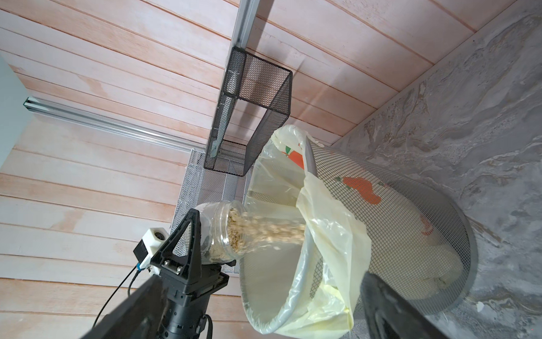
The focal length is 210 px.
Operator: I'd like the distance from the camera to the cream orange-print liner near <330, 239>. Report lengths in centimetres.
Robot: 17.0 centimetres
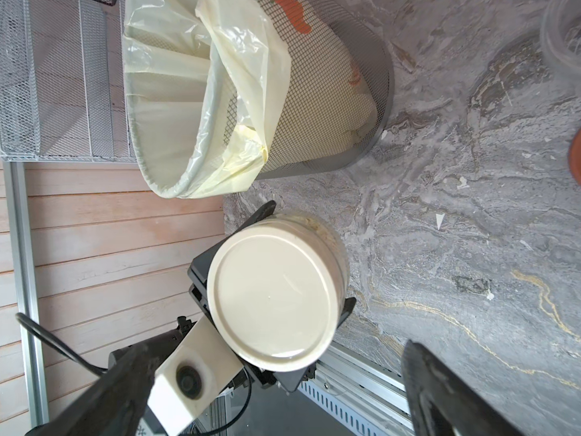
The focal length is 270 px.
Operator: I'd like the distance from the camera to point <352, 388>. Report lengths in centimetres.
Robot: 48.9 centimetres
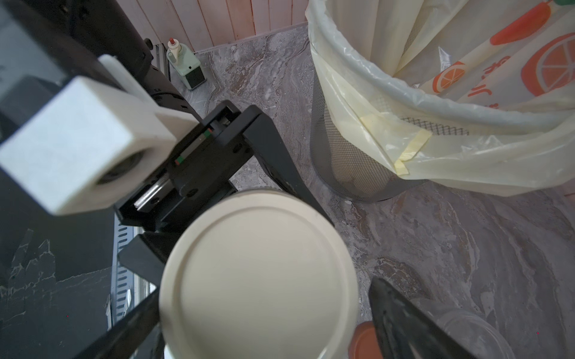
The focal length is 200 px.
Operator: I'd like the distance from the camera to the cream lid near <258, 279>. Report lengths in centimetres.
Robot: 8.3 centimetres
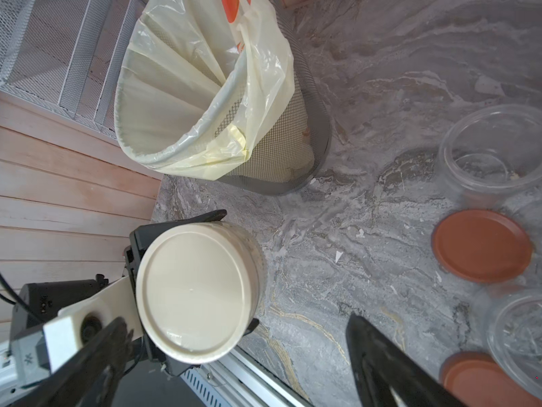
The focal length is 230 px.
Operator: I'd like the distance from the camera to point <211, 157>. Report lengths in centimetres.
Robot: 23.6 centimetres
